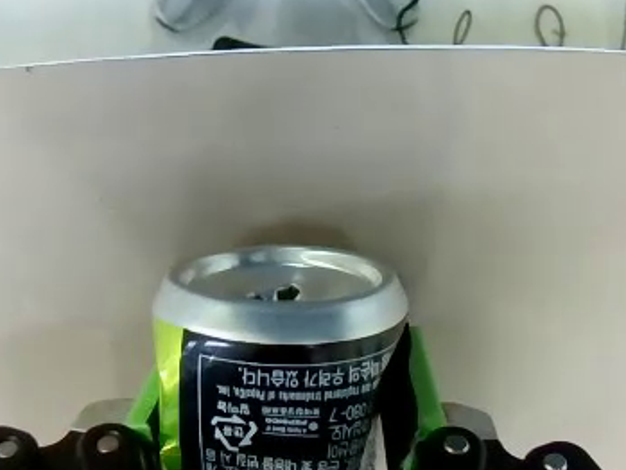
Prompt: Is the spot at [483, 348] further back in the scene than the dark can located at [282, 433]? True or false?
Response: true

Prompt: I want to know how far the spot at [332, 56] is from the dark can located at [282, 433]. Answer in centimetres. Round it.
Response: roughly 8 cm

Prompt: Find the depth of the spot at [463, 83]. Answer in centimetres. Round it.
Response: roughly 15 cm

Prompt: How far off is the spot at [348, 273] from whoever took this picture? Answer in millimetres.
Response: roughly 134 mm

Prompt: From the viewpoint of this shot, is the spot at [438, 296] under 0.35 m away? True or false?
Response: true

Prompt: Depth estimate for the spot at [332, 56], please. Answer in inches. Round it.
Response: roughly 6 in

